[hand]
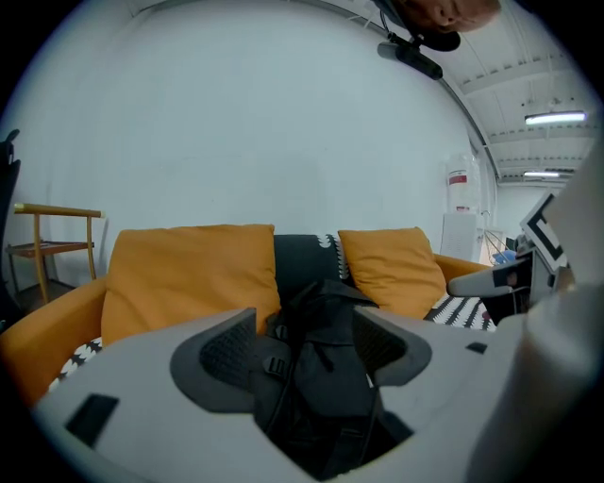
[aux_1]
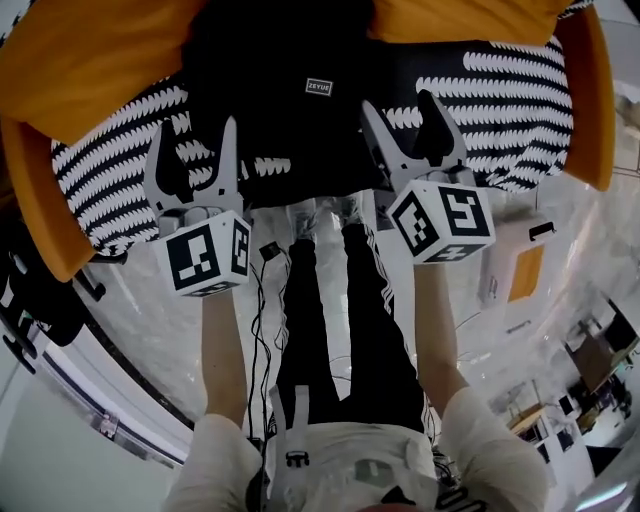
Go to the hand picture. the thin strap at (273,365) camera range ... 7.7 inches
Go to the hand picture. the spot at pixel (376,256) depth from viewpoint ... 17.1 inches
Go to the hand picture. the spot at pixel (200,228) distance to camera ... 13.4 inches
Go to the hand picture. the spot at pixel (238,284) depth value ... 11.5 inches
